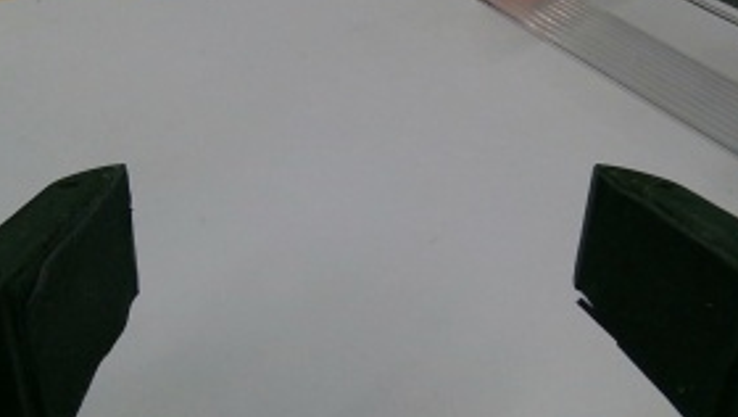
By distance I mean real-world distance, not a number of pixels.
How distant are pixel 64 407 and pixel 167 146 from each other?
0.24 meters

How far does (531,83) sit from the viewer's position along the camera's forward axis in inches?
15.92

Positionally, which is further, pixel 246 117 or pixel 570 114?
pixel 570 114

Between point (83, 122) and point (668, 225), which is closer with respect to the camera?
point (668, 225)

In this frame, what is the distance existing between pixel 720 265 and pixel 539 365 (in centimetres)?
18.6

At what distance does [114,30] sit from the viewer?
350 millimetres

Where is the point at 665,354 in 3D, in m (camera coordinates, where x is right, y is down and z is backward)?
(0.043, 0.021, -0.087)

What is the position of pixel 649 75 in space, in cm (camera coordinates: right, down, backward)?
(20.7, -9.9, -44.0)

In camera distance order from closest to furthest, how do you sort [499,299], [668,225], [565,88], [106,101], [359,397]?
1. [668,225]
2. [359,397]
3. [499,299]
4. [106,101]
5. [565,88]

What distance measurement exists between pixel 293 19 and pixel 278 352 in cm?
25.7

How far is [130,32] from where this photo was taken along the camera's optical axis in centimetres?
35.2

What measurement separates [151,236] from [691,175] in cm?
32.0

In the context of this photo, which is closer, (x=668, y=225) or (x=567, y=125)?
(x=668, y=225)

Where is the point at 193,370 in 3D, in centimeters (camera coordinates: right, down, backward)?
(-6.7, 6.2, -21.5)

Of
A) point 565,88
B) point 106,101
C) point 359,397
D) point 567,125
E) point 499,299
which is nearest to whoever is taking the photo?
point 359,397

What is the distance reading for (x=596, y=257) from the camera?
3.95 inches

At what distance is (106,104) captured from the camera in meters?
0.30

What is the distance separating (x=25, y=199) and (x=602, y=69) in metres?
0.39

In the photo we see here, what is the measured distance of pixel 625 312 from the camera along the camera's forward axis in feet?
0.31

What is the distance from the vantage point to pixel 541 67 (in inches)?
16.61

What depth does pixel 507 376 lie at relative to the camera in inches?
9.63

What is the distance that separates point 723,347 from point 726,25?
22.17 inches

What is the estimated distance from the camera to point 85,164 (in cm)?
27.2
